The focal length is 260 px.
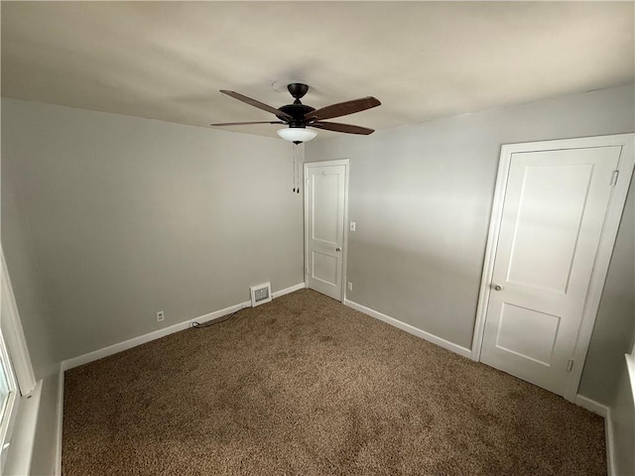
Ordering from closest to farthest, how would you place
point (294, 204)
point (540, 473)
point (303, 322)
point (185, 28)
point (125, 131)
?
point (185, 28) < point (540, 473) < point (125, 131) < point (303, 322) < point (294, 204)

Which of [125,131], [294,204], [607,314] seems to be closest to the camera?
[607,314]

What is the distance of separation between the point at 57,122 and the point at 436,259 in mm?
3591

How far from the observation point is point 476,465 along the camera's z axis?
1.58 m

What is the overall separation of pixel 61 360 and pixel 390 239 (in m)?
3.41

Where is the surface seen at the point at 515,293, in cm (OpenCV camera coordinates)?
(171, 48, 223)

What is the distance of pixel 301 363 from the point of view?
2488 millimetres

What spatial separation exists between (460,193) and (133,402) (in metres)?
3.30

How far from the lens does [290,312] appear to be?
3.45m

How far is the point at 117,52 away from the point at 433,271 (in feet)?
9.59

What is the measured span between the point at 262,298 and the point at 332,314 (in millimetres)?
1043

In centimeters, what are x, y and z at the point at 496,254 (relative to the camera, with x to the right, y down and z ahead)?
(158, 14, 227)

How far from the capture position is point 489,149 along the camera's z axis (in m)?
2.22

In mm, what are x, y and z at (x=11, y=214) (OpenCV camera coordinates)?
(-2037, -155, 1716)

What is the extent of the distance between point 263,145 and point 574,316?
11.6ft

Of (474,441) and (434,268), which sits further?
(434,268)

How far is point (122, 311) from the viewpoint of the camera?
8.58ft

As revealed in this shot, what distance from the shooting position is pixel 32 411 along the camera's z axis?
4.14 feet

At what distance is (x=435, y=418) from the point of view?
190 cm

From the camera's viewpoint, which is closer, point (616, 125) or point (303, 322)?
point (616, 125)

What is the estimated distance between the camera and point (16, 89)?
1.75 metres

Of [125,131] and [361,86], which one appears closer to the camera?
[361,86]

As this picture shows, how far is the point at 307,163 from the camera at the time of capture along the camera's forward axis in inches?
149
